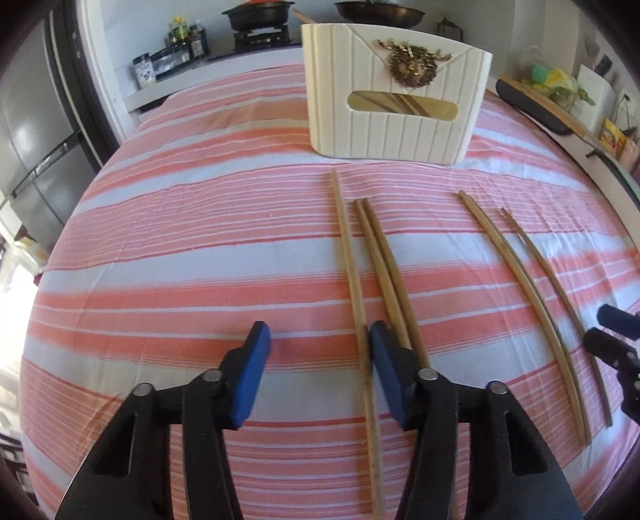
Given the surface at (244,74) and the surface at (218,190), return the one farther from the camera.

The surface at (244,74)

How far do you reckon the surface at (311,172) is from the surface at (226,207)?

About 3.0 inches

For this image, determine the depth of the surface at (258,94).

About 13.3 inches

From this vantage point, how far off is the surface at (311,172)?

About 7.7 inches

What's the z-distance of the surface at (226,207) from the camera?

About 7.0 inches

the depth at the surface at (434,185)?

About 7.3 inches

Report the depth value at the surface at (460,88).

About 5.4 inches

